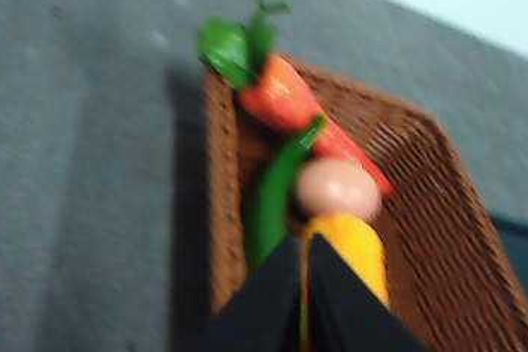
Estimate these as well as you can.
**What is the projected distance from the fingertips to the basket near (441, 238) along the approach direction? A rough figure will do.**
28 cm from the fingertips.

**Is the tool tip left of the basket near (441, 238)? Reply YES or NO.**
YES

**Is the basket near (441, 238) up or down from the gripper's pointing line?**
The gripper should go down.

